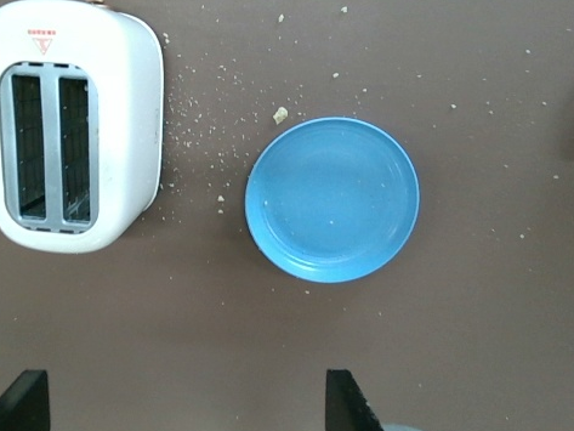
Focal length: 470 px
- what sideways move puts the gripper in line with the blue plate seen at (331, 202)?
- Right by 144 mm.
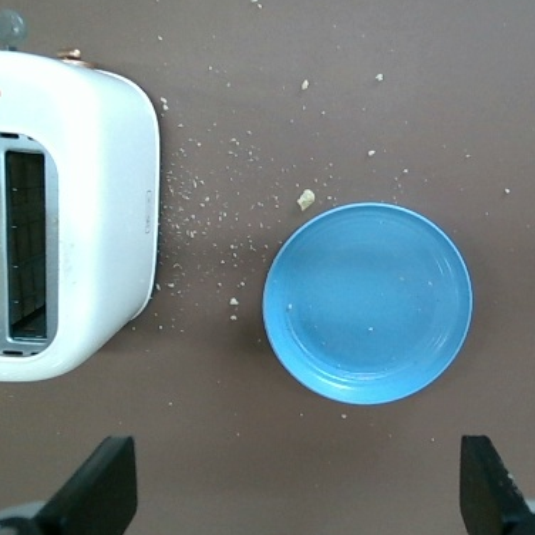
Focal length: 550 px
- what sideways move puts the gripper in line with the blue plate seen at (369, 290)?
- Right by 43 mm.
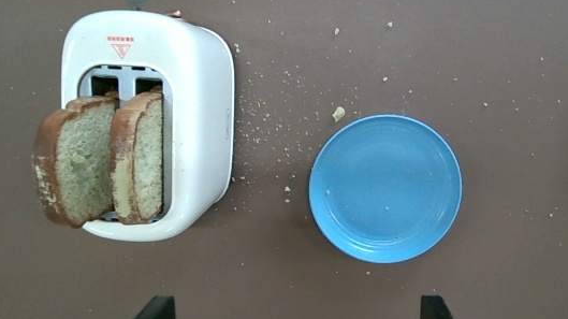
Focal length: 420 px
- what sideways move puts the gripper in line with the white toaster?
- Left by 170 mm.
